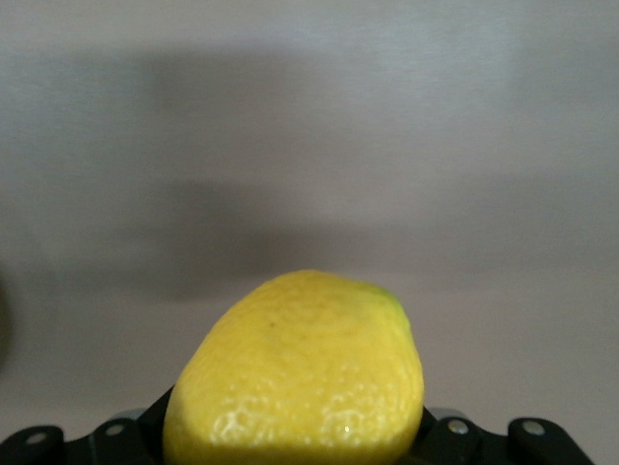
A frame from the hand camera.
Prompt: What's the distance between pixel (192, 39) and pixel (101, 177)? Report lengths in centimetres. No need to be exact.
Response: 10 cm

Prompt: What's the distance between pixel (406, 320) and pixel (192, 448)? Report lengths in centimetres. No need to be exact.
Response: 8 cm

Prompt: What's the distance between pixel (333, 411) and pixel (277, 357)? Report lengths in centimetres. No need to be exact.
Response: 2 cm

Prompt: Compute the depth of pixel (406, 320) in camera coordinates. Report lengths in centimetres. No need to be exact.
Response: 13 cm

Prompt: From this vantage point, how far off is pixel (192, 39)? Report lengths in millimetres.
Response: 208 mm

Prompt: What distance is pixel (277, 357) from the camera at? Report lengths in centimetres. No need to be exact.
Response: 10 cm

